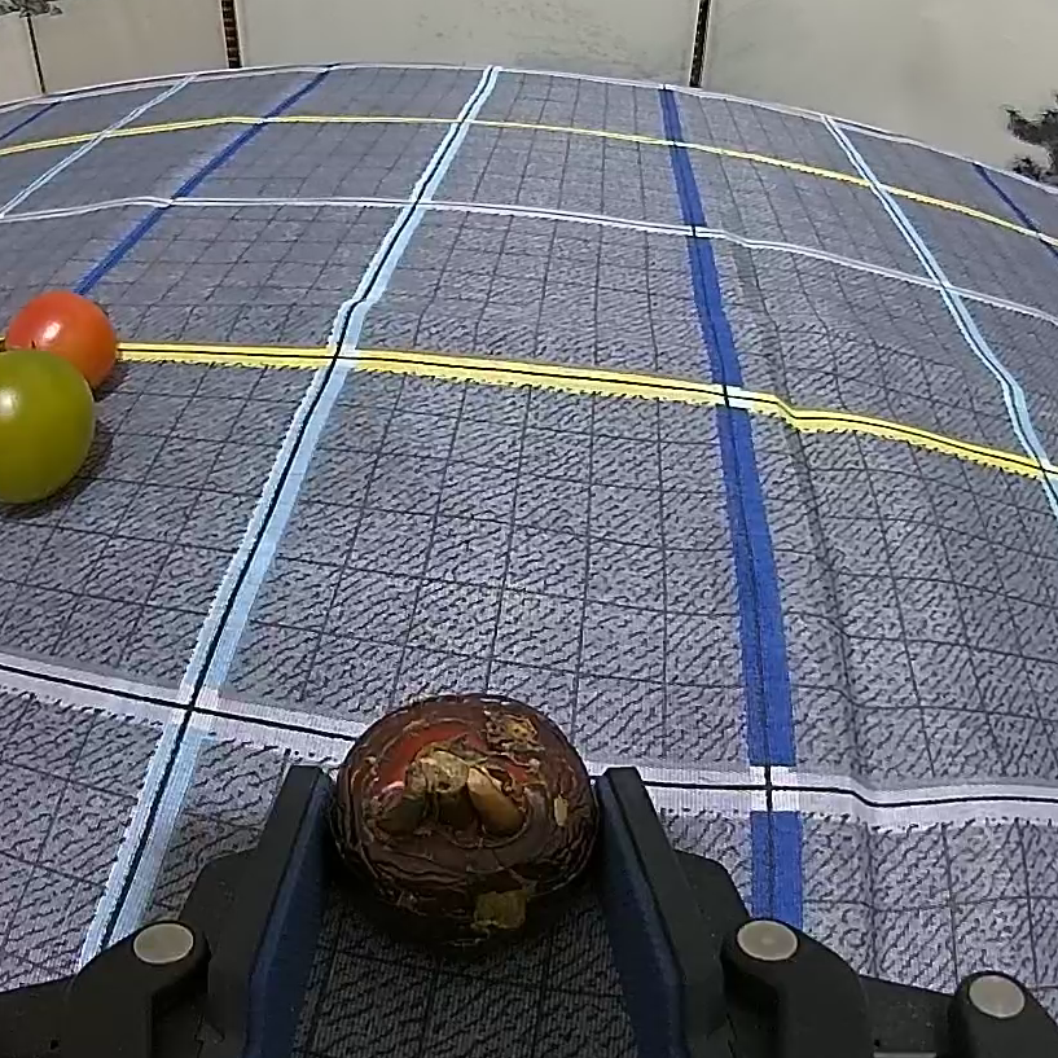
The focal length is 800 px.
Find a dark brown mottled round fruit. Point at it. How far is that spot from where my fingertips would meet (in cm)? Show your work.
Where the fingertips would meet: pixel (464, 808), depth: about 12.9 cm
Dark brown mottled round fruit: pixel (462, 833), depth: about 10.0 cm
Ahead = object depth - fingertip depth = 10.0 - 12.9 = -2.9 cm
Right of the fingertips: about 0.0 cm
Down from the fingertips: about -0.5 cm
Straight-line distance = sqrt(ahead^2 + right^2 + down^2) = sqrt((-2.9)^2 + 0.0^2 + (-0.5)^2) = 2.9 cm
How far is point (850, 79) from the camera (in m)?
0.576
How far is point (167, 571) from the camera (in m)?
0.158
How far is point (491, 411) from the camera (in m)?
0.190
